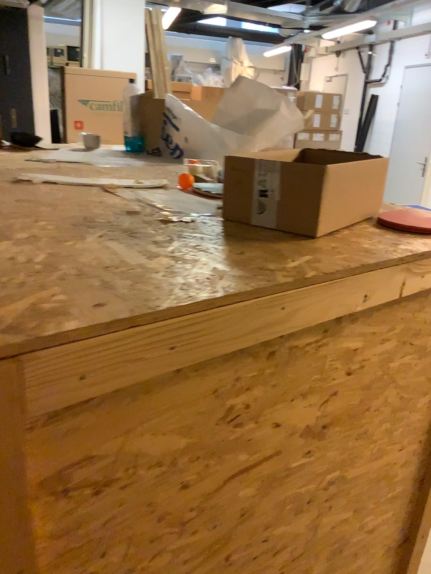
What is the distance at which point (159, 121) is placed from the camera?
2254mm

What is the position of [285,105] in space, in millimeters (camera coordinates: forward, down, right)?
(1990, -731, 293)

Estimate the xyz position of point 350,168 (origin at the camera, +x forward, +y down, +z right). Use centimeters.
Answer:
(88, -21, 25)

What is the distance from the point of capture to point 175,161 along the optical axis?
6.59 feet

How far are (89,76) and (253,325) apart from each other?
4042 mm

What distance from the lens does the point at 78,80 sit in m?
4.02

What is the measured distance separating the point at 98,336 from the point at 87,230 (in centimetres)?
35

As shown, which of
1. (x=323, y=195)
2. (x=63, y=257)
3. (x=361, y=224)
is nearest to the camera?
(x=63, y=257)

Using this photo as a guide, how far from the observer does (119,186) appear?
3.86 ft

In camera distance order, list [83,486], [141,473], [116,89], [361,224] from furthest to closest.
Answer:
1. [116,89]
2. [361,224]
3. [141,473]
4. [83,486]

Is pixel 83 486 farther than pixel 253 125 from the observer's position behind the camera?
No

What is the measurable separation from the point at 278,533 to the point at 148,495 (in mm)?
342

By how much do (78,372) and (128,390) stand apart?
8 centimetres

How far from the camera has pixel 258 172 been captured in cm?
83

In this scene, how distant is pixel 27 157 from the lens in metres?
1.67

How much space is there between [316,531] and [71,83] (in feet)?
13.1

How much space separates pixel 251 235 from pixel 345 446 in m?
0.42

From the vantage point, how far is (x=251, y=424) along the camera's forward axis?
0.67 metres

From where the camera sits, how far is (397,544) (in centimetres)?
119

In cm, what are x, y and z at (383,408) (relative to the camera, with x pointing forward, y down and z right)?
(91, 24, 32)

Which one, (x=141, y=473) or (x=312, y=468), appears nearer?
(x=141, y=473)

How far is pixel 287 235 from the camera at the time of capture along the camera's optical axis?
0.81 metres

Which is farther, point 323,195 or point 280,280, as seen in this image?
point 323,195
